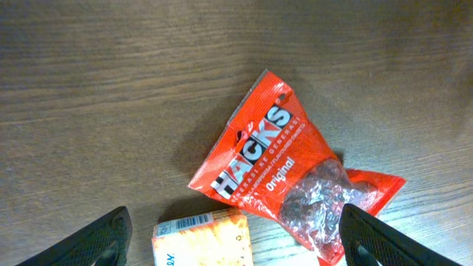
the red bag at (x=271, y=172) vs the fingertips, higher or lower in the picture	Higher
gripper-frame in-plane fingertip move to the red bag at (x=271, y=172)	Right 2.8 cm, down 3.7 cm
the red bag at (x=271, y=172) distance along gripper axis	8.3 cm
